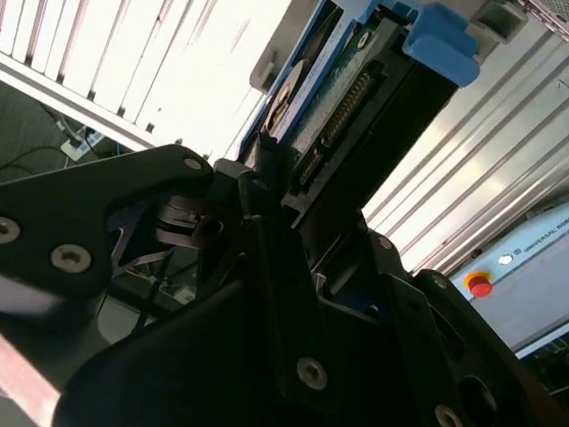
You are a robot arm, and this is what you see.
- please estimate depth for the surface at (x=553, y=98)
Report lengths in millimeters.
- 467 mm
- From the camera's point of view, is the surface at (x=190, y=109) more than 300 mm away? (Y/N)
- Y
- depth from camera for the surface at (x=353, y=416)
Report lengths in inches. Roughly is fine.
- 3 in
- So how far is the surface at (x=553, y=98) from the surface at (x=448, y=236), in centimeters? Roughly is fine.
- 22 cm
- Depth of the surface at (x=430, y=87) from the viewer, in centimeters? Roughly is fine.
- 11 cm
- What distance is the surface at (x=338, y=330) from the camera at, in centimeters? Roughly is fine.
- 9 cm
